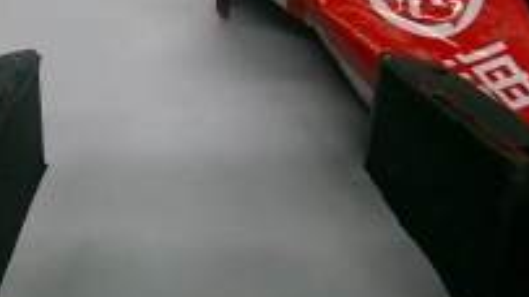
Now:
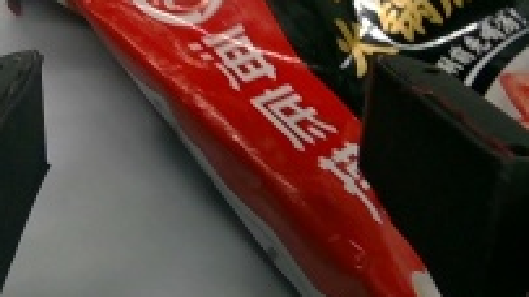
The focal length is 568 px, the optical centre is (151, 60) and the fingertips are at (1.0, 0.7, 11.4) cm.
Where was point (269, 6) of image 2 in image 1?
out of view
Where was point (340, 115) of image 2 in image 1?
out of view
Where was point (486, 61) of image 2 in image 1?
out of view
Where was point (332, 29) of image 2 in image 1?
out of view
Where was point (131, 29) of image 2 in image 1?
[377, 37]
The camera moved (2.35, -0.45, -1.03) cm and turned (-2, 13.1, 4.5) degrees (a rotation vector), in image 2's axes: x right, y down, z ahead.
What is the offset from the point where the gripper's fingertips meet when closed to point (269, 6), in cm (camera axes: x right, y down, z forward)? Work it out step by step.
In image 1: out of view, so can't triangulate
Depth by eye ≈ 15.2 cm
Right of the camera = (x - centre x) * depth / focal length = (269 - 151) * 15.2 / 568 = 3.2 cm
Down from the camera = (y - centre y) * depth / focal length = (6 - 60) * 15.2 / 568 = -1.4 cm
Offset = (right, down, depth) - fingertips = (3.2, -1.4, 15.2) - (1.0, 0.7, 11.4) = (2.2, -2.1, 3.8) cm
Between the fingers? no
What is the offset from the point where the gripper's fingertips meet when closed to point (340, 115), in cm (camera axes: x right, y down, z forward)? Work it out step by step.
In image 1: out of view, so can't triangulate
Depth by eye ≈ 14.0 cm
Right of the camera = (x - centre x) * depth / focal length = (340 - 151) * 14.0 / 568 = 4.7 cm
Down from the camera = (y - centre y) * depth / focal length = (115 - 60) * 14.0 / 568 = 1.4 cm
Offset = (right, down, depth) - fingertips = (4.7, 1.4, 14.0) - (1.0, 0.7, 11.4) = (3.7, 0.7, 2.6) cm
Between the fingers? no
